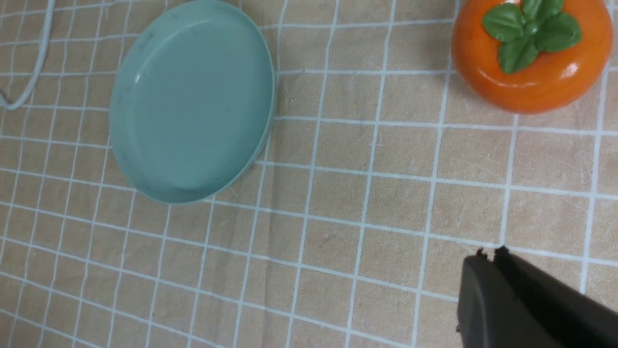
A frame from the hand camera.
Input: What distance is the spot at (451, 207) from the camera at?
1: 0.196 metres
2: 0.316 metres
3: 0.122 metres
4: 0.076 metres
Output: 2
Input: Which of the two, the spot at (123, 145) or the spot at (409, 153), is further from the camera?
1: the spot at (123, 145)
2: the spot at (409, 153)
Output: 1
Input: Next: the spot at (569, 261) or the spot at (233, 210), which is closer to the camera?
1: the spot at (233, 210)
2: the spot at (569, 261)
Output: 2
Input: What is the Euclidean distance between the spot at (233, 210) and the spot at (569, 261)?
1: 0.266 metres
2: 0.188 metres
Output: 1
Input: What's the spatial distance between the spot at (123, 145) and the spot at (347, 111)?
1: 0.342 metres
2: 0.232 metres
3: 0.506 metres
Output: 2
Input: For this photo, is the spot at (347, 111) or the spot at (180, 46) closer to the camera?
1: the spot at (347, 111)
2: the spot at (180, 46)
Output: 1
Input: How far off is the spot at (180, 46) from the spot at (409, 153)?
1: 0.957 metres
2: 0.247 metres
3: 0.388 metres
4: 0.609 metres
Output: 2
